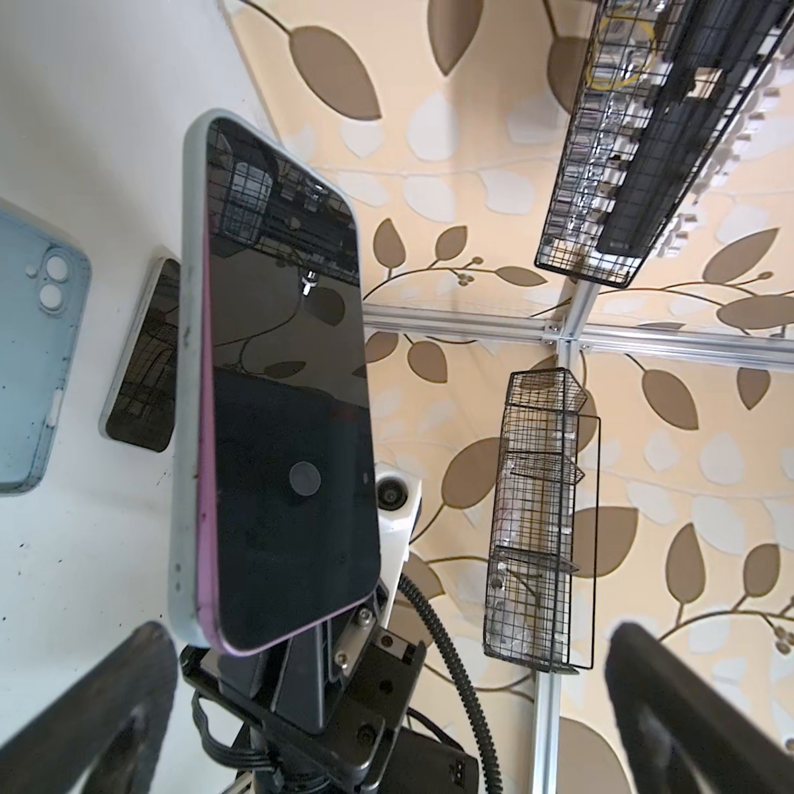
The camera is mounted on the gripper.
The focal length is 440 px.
> Would a gripper nudging the phone at x=277, y=547 straight to the image's closest side edge push it left or right?
[A] right
[B] left
B
> Which side of centre would the phone at x=277, y=547 appear on in a copy of this photo wrongly mirrored left-to-right once, left or right?
[A] left
[B] right
B
